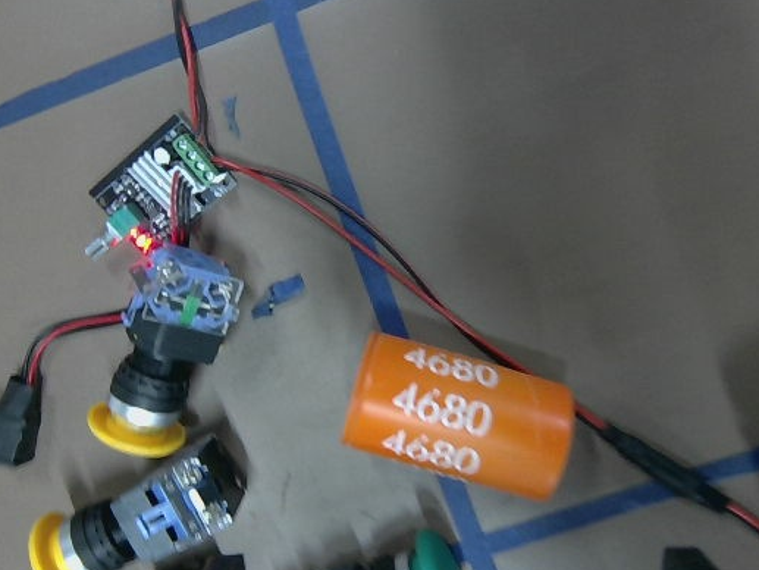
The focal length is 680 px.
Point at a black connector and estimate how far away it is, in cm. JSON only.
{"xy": [8, 429], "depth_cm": 28.7}
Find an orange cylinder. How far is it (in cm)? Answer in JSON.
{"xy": [461, 416], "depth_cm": 24.5}
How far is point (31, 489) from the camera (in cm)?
30.5
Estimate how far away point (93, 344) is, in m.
0.295
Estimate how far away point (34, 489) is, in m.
0.305
